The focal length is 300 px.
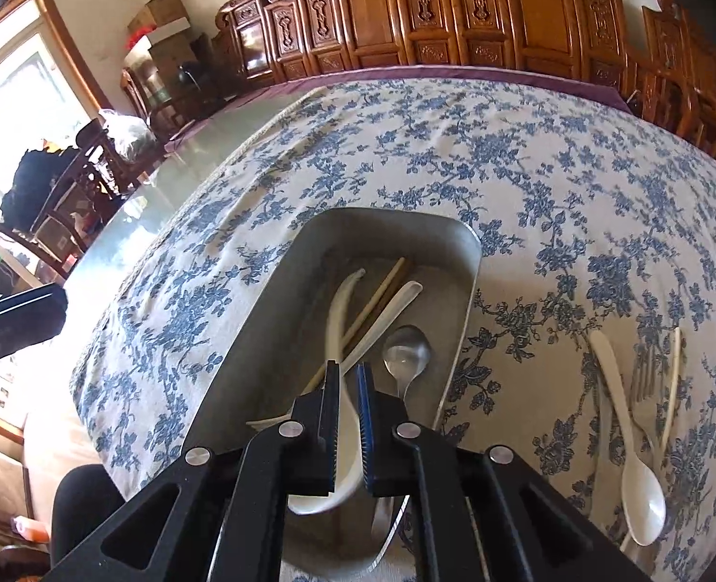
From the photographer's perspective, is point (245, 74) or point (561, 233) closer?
point (561, 233)

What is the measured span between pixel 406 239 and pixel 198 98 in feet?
5.888

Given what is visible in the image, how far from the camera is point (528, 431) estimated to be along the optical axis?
143mm

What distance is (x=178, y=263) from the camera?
32.4cm

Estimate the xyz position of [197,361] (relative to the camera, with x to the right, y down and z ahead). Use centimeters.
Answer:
(-14.2, 6.2, 23.2)

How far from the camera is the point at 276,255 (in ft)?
0.915

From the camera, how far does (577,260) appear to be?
0.645ft

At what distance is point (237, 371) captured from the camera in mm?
168

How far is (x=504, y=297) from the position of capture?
0.198m

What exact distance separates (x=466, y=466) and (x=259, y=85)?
1.856m

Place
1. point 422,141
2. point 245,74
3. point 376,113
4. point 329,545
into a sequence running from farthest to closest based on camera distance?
point 245,74 > point 376,113 > point 422,141 > point 329,545

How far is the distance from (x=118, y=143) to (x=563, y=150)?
204.7 centimetres

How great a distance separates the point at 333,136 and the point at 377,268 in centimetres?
27.9

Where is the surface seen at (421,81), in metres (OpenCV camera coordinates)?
(0.134, -0.425, 0.489)

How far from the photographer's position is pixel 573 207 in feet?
0.745

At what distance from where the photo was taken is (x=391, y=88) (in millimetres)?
496

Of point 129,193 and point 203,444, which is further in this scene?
point 129,193

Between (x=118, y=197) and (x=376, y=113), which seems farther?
(x=118, y=197)

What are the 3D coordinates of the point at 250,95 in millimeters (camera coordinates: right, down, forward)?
(-566, -1060, 1289)

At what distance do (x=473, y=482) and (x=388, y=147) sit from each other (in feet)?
1.212

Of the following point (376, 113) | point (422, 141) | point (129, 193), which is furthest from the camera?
point (129, 193)

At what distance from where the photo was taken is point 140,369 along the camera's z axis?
24.5 centimetres

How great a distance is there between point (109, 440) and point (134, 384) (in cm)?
7.4
